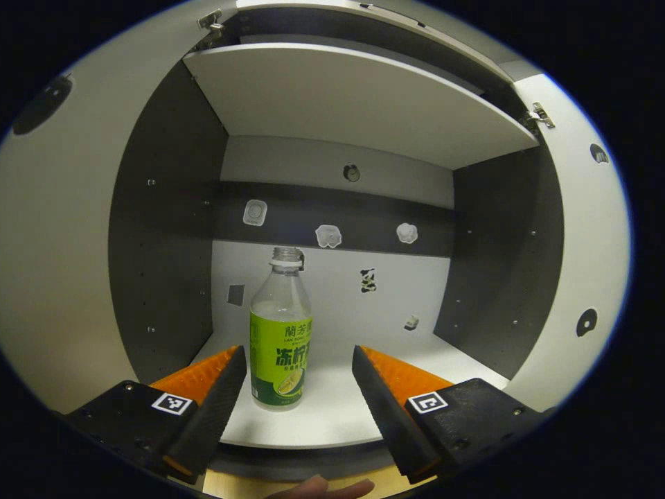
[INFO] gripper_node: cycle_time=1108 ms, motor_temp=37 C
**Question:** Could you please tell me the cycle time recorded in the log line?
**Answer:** The recorded cycle time is 1108 ms.

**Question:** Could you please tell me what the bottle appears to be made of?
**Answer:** The bottle appears to be made of clear plastic.

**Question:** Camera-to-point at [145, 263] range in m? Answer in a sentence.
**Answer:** It's about 0.139 meters away.

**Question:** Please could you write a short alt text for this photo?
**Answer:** A fisheye view of a gripper with black and orange fingers reaching towards a bottle inside an open cabinet.

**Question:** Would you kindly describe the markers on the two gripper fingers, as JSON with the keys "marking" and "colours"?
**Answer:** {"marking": "square fiducial-style tags", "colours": ["black", "white"]}

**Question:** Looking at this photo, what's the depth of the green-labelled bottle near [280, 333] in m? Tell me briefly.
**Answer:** Looks like 0.181 meters.

